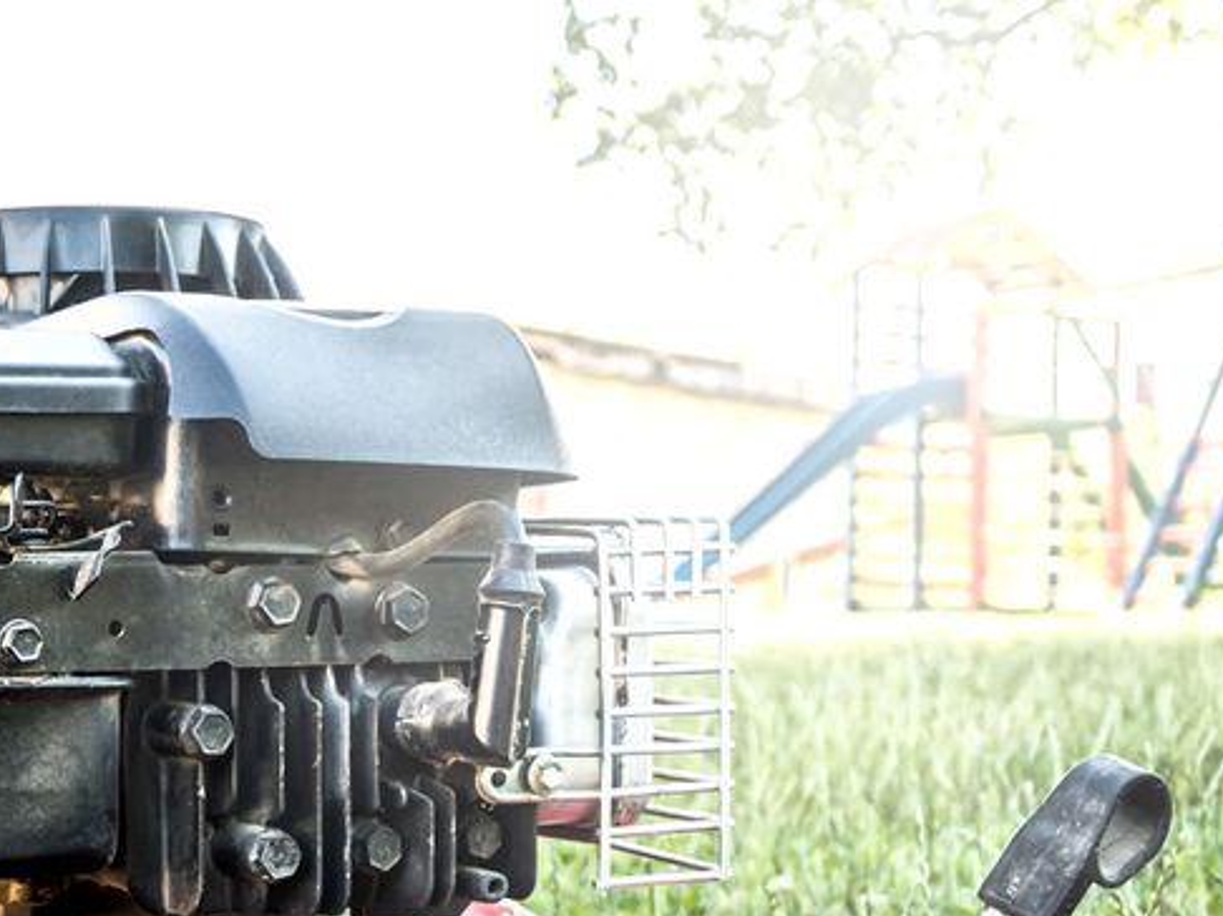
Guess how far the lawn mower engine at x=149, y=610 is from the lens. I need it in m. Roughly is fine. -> That's 1.3 meters.
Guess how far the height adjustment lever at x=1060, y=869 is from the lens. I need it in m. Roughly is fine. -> That's 1.3 meters.
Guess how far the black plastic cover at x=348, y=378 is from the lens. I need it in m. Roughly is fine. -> That's 1.3 meters.
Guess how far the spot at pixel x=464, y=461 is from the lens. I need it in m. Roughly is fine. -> That's 1.3 meters.
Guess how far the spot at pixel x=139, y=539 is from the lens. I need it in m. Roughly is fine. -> That's 1.3 meters.
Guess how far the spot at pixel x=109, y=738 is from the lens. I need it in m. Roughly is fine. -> That's 1.3 meters.
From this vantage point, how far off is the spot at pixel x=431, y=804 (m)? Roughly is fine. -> Estimated at 1.3 meters.
